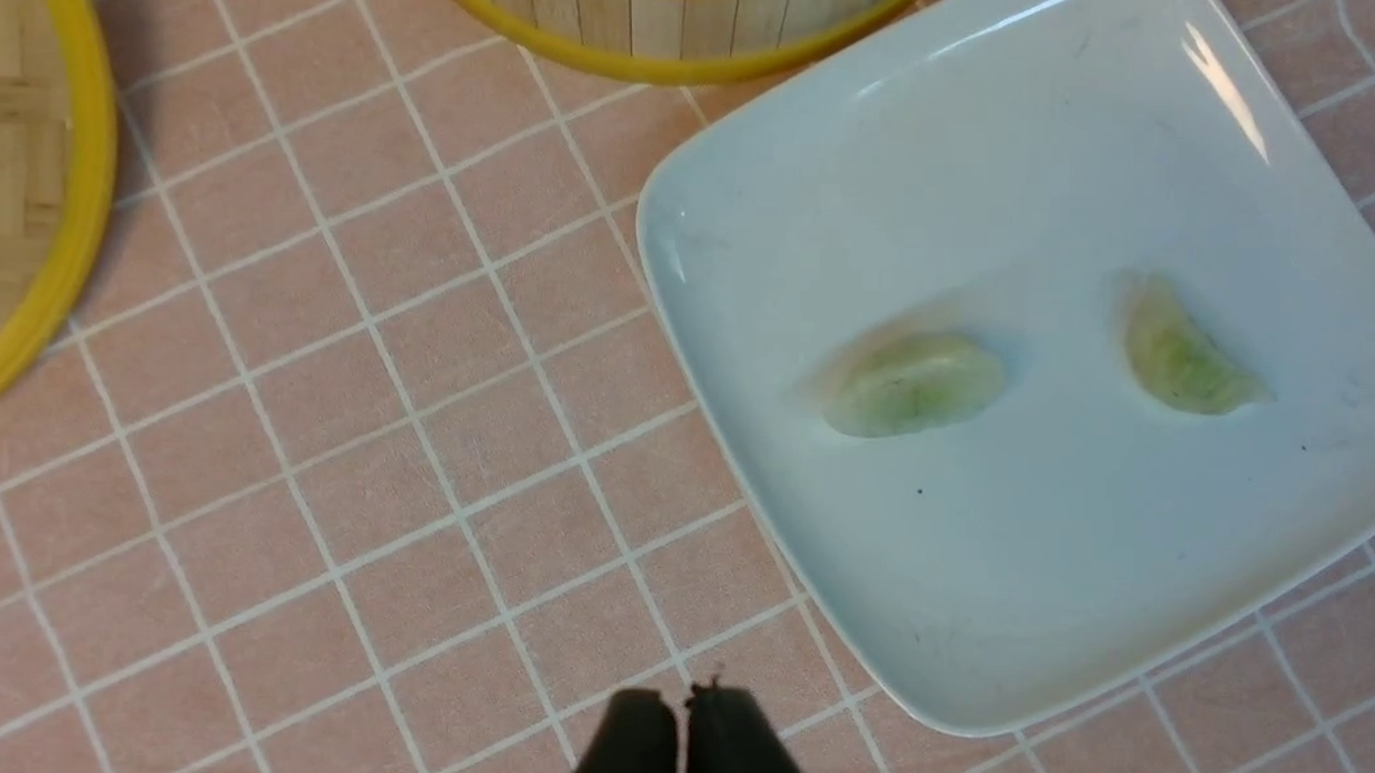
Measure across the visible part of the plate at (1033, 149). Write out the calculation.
True span ≈ 23.9 cm
Opposite edges: (758, 509), (1320, 157)
Span in the image = sqrt((1320 - 758)^2 + (509 - 157)^2) = 663 px
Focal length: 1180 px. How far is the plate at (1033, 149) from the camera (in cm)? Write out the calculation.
Distance = focal length * true span / span in the image = 1180 * 23.9 / 663 = 42.5 cm
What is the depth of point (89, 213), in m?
0.413
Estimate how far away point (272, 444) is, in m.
0.418
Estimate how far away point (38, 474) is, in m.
0.414
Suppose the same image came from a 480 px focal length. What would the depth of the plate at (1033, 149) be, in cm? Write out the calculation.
Distance = focal length * true span / span in the image = 480 * 23.9 / 663 = 17.3 cm
